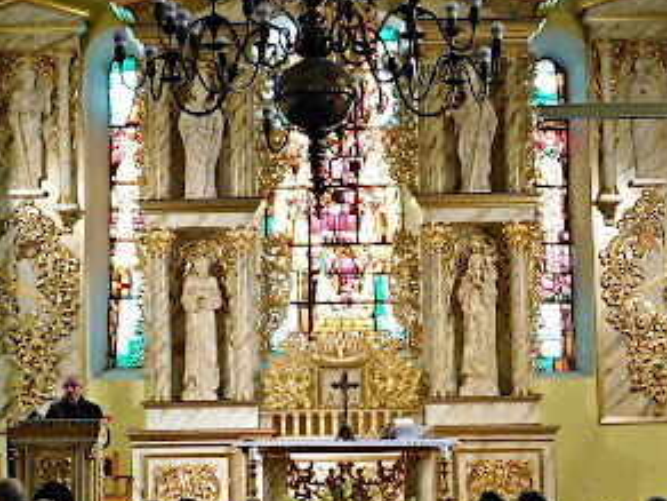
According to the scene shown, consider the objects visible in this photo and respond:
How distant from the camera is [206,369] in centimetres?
1424

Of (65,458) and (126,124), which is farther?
(126,124)

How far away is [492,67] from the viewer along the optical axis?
30.5 ft

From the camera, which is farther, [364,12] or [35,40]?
[35,40]

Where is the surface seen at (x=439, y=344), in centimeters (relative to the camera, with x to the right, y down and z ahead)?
(95, 84, 1428)

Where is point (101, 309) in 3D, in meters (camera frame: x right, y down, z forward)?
(-2.20, 0.56, 15.06)

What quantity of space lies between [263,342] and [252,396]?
67cm

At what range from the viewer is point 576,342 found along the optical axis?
49.3 feet

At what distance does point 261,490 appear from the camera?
44.0 feet

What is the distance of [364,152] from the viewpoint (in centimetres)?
1520

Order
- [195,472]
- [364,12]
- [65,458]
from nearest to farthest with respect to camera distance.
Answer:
[364,12]
[65,458]
[195,472]

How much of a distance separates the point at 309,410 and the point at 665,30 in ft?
15.8

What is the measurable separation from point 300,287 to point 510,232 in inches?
82.2

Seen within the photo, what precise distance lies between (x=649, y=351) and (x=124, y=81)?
549 cm

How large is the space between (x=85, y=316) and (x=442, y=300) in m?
3.32

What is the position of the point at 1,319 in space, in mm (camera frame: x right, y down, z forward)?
(-3069, 632, 14644)

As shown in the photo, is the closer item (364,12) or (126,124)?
(364,12)

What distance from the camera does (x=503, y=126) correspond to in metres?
14.6

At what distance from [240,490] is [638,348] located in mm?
3865

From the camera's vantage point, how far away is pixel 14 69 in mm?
14876

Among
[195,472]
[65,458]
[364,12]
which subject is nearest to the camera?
[364,12]

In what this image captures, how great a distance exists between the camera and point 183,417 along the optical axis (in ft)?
46.1

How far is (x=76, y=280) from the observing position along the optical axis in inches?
577
